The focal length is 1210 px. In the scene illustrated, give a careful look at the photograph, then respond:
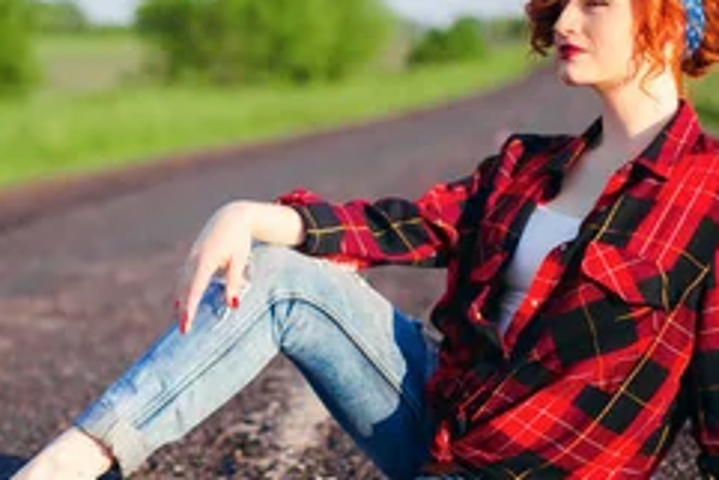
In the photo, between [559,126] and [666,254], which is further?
[559,126]

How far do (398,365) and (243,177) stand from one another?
1167 centimetres

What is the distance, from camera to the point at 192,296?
2.56 metres

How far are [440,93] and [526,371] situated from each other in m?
45.8

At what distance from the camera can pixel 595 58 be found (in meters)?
2.56

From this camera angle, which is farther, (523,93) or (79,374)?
(523,93)

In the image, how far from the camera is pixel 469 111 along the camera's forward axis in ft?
106

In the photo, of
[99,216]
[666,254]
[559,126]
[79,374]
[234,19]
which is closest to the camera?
[666,254]

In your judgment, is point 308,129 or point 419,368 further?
point 308,129

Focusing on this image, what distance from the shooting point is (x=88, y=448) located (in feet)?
8.22

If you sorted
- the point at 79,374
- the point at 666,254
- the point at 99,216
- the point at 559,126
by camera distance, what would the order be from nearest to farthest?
the point at 666,254, the point at 79,374, the point at 99,216, the point at 559,126

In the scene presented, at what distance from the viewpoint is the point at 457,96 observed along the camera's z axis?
46.7 meters

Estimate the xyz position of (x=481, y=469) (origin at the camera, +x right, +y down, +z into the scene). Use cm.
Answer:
(25, 48, 261)

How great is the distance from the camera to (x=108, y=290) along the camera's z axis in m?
6.88

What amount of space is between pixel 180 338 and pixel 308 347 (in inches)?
12.6

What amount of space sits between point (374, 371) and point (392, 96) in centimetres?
3675

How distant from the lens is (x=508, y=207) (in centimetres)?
276

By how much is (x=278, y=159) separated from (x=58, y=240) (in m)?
8.31

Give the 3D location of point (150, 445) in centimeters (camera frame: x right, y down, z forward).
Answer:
(-44, 43, 252)

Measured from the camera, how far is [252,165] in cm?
1615

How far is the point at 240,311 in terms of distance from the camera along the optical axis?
2601 mm

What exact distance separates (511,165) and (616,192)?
347 millimetres

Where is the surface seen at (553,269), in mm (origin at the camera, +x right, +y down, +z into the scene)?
(394, 61, 2567)
